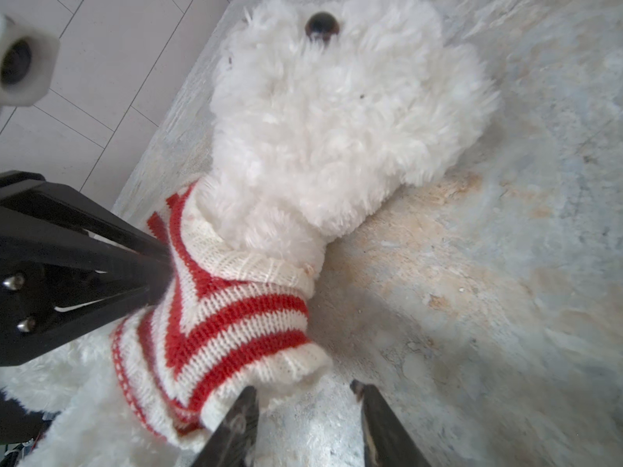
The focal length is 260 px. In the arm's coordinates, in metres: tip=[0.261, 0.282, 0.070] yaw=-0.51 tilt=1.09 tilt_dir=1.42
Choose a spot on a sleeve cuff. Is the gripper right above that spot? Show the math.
Sleeve cuff: pixel (292, 364)
Spot straight below the gripper: (362, 403)
Gap right in the image ≈ -0.005 m
Gap up in the image ≈ 0.012 m
Image right, in the arm's axes = (cos(yaw), sin(yaw)) = (cos(-0.51), sin(-0.51)) = (0.873, -0.488)
Image up, in the arm's axes = (-sin(yaw), cos(yaw)) = (0.488, 0.873)
Move = gap right × image right + gap up × image up = -0.005 × (0.873, -0.488) + 0.012 × (0.488, 0.873) = (0.001, 0.013) m
Goal = tip + move = (0.261, 0.282) + (0.001, 0.013) = (0.262, 0.295) m
Length of the move = √(0.001² + 0.013²) = 0.013 m
Lined up (within 0.02 m)? 0.013 < 0.02, so yes
